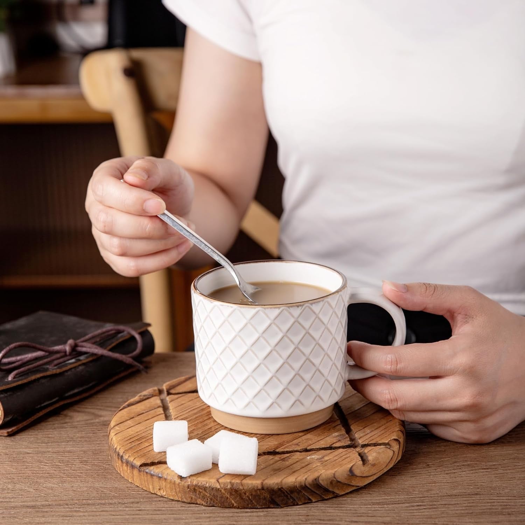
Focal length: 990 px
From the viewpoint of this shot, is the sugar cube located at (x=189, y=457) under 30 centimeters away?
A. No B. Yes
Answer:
A. No
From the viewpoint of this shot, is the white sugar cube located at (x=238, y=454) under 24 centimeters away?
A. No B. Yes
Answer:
A. No
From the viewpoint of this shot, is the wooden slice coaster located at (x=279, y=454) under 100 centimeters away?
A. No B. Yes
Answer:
B. Yes
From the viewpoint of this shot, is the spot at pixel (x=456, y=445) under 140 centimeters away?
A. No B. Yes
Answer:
B. Yes
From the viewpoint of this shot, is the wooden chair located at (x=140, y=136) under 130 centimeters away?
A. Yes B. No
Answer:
A. Yes
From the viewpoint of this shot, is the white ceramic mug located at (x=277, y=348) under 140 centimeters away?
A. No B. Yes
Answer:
B. Yes
